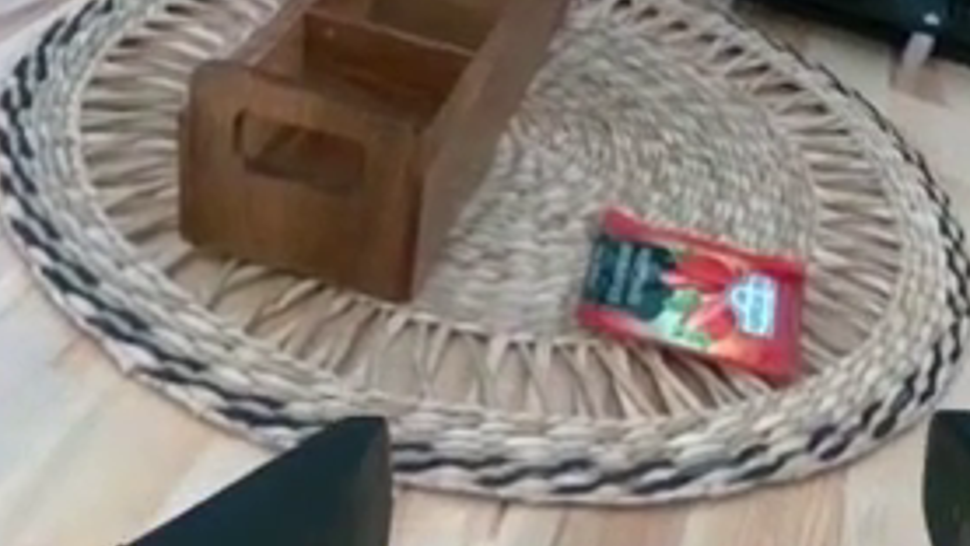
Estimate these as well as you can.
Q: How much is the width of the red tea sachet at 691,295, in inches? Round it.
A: around 3 in
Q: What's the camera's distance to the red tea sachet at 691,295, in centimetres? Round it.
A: around 39 cm
